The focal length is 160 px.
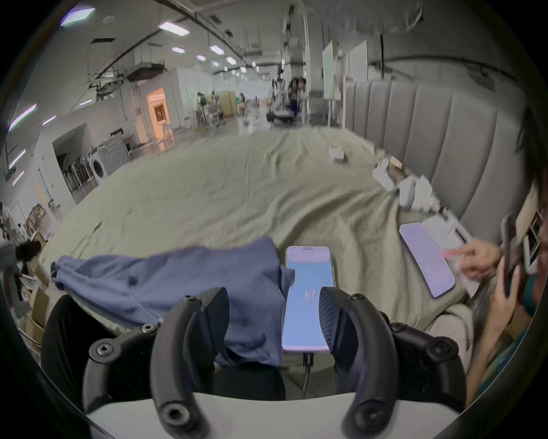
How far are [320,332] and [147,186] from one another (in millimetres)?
842

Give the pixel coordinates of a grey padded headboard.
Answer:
(429, 133)

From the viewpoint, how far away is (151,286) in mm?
239

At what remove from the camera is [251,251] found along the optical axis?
31.8 cm

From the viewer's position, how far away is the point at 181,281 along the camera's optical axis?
25.9cm

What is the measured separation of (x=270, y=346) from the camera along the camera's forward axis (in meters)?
0.179

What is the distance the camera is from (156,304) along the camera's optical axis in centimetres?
21.1

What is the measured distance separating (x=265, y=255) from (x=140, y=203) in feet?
1.767

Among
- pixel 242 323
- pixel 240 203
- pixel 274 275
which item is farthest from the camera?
pixel 240 203

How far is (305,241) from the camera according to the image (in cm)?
35.1

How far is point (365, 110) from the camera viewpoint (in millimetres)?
653

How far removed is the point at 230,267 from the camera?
0.945 ft

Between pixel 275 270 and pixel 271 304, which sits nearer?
pixel 271 304

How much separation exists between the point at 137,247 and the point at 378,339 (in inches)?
18.56

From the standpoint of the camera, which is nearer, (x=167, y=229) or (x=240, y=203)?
(x=167, y=229)

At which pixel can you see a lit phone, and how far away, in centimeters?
[308,297], 24.2 centimeters

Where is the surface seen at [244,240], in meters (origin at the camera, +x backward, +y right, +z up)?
(-0.355, -0.066, -0.046)

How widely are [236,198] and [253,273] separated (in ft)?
0.945

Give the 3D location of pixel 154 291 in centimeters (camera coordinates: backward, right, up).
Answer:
(-23.2, -22.5, -13.5)
